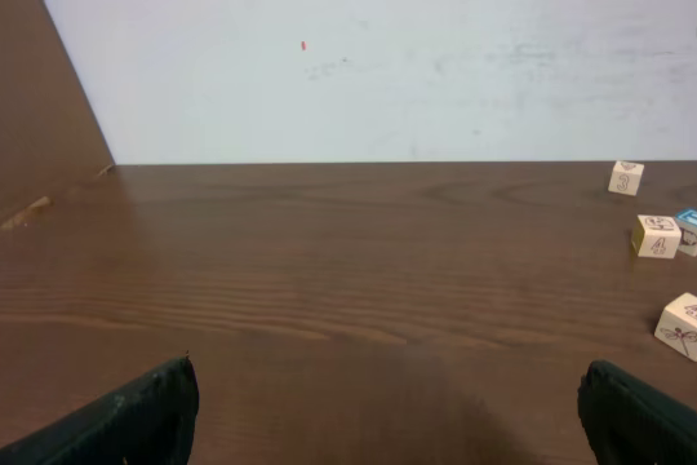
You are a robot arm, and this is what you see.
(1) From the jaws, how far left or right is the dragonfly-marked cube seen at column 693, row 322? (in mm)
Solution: right 207 mm
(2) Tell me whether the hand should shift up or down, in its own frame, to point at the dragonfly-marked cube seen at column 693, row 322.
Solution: down
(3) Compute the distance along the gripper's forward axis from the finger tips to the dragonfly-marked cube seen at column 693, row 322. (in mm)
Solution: about 156 mm
